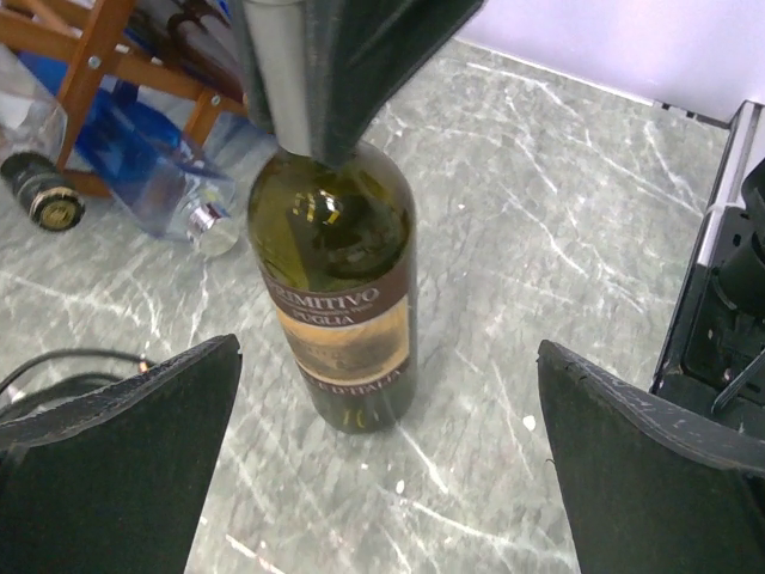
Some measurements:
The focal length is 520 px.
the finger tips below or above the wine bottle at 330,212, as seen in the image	below
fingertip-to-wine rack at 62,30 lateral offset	24 centimeters to the left
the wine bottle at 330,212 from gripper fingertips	7 centimeters
